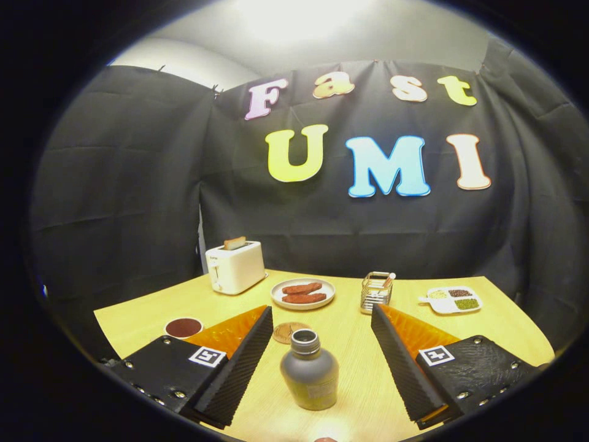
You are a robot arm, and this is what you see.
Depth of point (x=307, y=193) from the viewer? It's about 86.9 centimetres away.
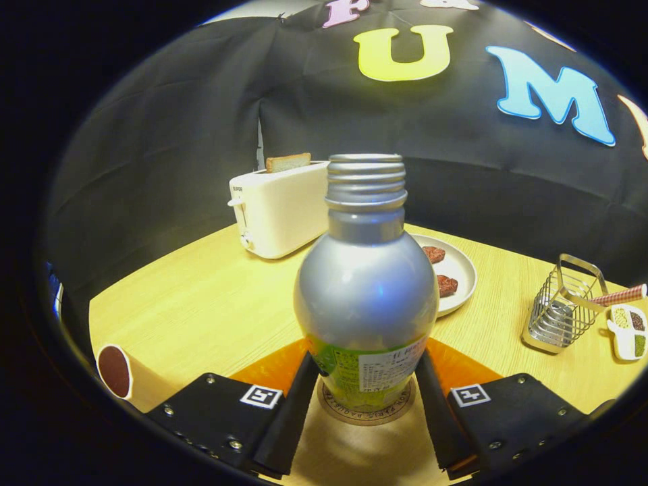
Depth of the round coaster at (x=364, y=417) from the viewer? It's about 11.8 centimetres away.
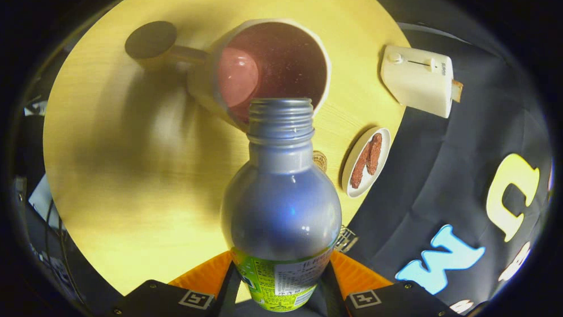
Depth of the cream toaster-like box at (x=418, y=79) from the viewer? It's about 26.0 centimetres away.
